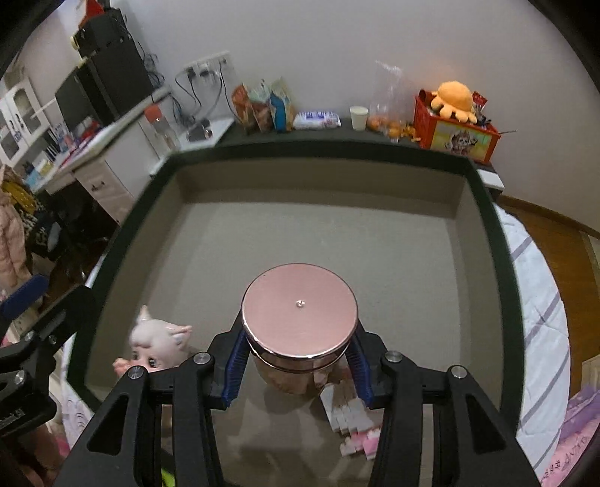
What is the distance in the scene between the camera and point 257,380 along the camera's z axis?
0.133m

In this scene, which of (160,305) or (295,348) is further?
(160,305)

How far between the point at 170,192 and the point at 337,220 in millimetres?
168

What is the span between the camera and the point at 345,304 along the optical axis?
9.0 cm

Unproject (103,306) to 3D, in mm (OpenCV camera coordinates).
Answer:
(-155, 40, 135)

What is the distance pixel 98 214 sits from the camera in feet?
4.031

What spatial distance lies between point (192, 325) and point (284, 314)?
10.5cm

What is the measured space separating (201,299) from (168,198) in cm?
11.4

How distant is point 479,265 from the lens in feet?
0.409

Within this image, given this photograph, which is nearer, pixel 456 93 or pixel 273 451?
pixel 273 451

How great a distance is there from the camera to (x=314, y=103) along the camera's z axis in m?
0.847

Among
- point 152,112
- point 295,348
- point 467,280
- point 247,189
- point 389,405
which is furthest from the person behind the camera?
point 152,112

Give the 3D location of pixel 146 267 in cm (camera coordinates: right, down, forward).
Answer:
(-13.9, 1.0, 18.4)

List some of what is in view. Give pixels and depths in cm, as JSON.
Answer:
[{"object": "rose-gold jar", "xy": [299, 322], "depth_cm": 8.8}, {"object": "white-and-pink block toy", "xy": [353, 423], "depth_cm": 8.9}, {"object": "doll", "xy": [158, 347], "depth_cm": 10.9}, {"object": "box", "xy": [484, 210], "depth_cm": 12.1}]

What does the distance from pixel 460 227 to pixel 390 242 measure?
6.6 centimetres

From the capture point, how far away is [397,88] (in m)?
0.618

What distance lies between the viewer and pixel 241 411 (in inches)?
4.82

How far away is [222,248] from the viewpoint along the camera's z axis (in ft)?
0.629
